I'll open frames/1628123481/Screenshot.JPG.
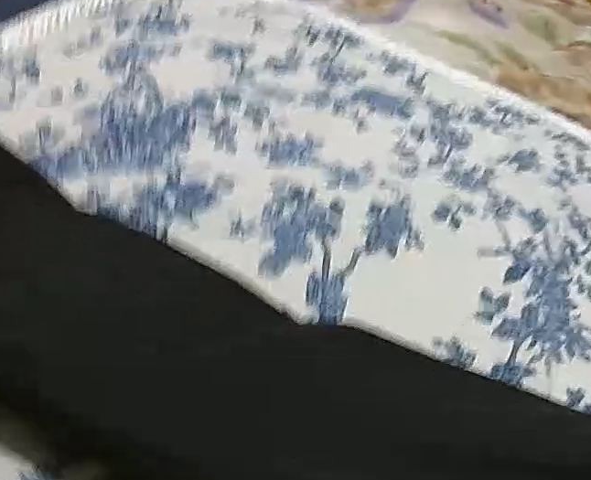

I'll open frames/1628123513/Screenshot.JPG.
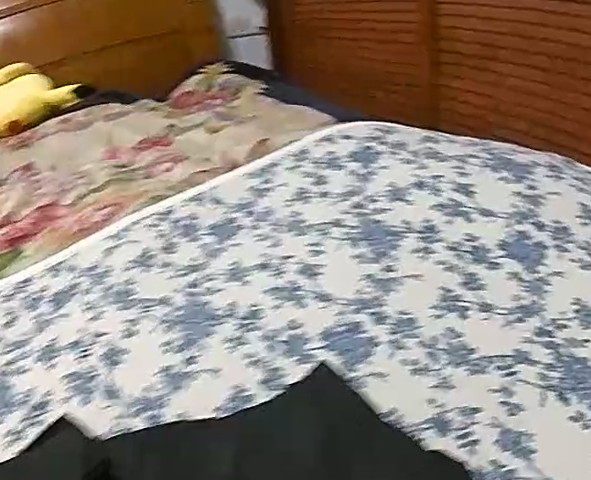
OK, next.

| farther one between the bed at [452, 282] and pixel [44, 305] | pixel [44, 305] |
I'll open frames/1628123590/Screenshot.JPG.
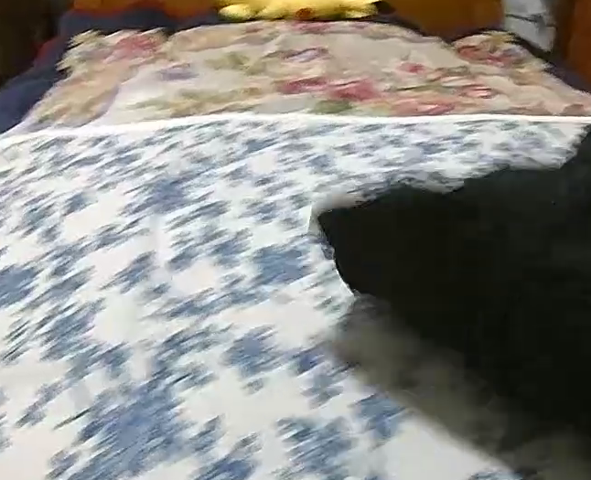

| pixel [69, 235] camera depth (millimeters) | 471 |
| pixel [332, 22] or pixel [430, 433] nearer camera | pixel [430, 433] |
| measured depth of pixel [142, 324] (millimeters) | 357 |
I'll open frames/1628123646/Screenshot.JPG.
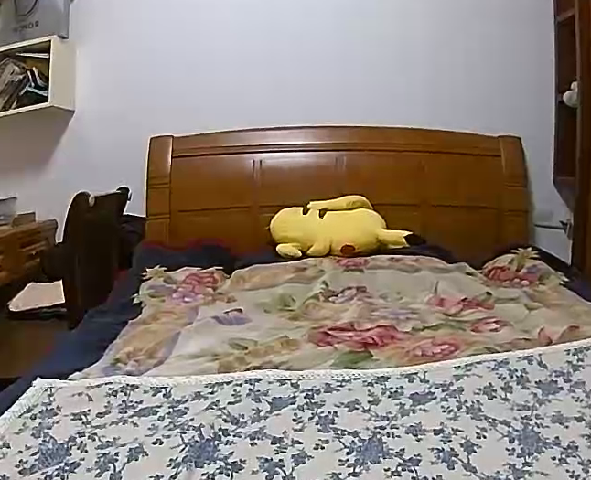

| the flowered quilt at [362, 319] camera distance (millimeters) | 1351 |
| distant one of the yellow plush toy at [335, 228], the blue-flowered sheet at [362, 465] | yellow plush toy |
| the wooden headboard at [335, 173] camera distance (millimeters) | 2068 |
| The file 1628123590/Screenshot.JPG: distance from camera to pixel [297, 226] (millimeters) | 500 |
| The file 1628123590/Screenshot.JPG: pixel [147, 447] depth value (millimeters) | 261 |
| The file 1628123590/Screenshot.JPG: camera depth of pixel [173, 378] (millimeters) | 310 |
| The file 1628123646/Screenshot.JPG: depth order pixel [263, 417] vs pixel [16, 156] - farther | pixel [16, 156] |
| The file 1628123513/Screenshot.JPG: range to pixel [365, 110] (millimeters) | 1432 |
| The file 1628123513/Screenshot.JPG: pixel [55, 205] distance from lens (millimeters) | 1011 |
